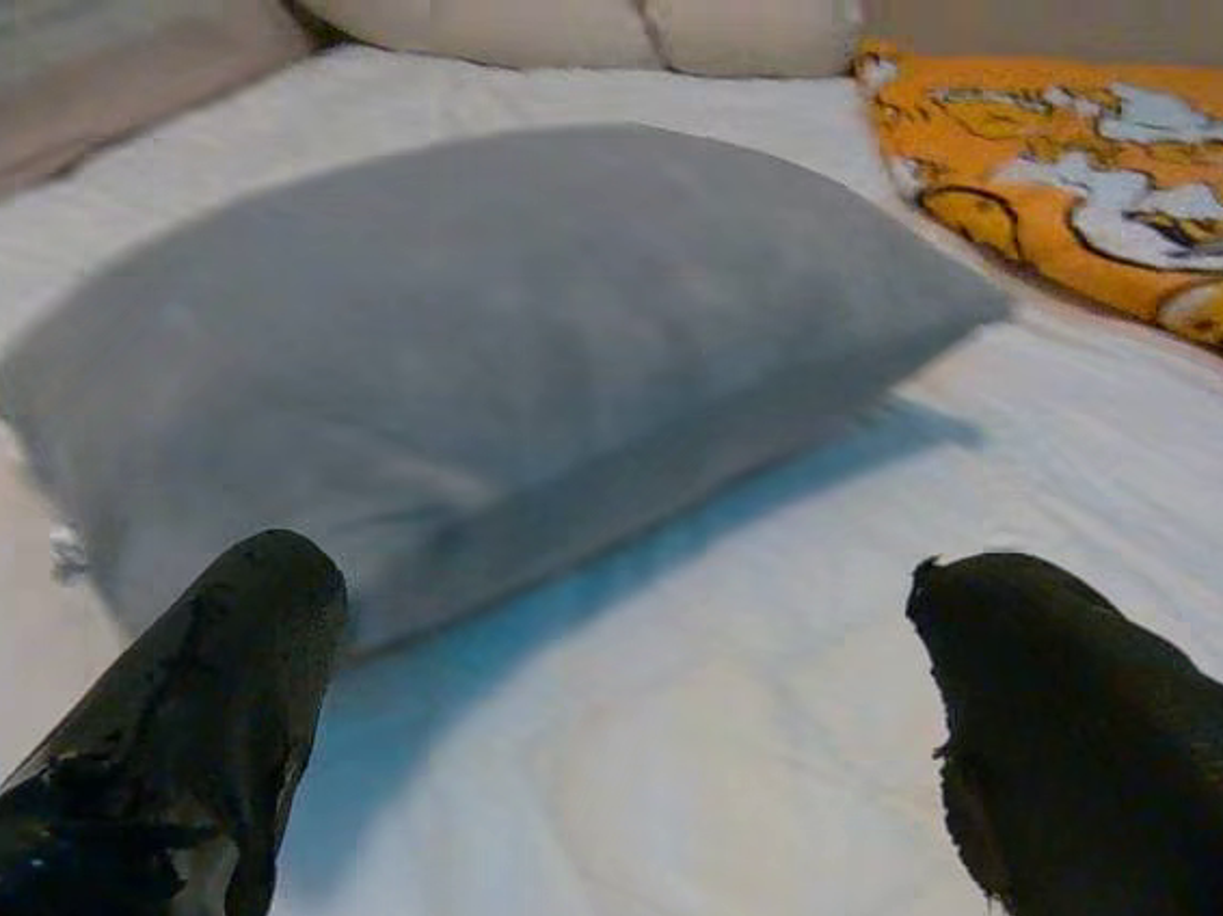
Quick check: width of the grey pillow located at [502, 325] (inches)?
7.3 inches.

